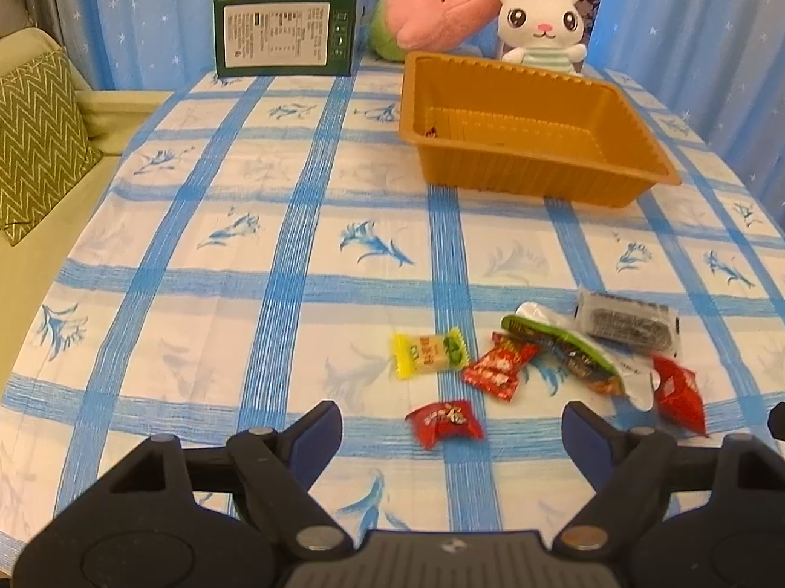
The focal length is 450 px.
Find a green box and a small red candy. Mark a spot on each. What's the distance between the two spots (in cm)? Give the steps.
Green box: at (285, 22), depth ≈ 49.4 cm
Small red candy: at (436, 420), depth ≈ 24.5 cm
Gap in the image plane ≈ 49.2 cm
Depth gap = 49.4 − 24.5 = 24.9 cm
Distance = √(gap in the image plane² + depth gap²) = √(49.2² + 24.9²) = 55.1 cm
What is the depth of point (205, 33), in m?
0.87
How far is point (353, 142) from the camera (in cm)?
44.9
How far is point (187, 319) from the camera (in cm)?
27.4
